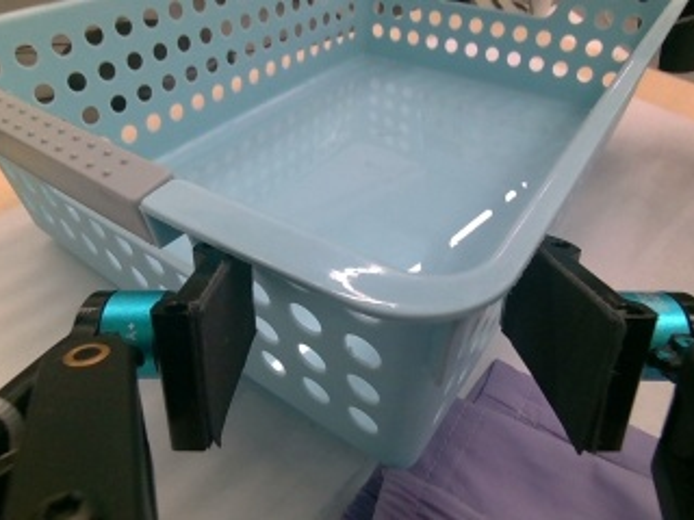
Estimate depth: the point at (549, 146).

11.5in

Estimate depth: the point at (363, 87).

13.3in

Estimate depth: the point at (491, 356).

7.4in

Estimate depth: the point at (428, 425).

5.0in

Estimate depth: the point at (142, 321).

3.0in

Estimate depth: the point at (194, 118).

10.8in

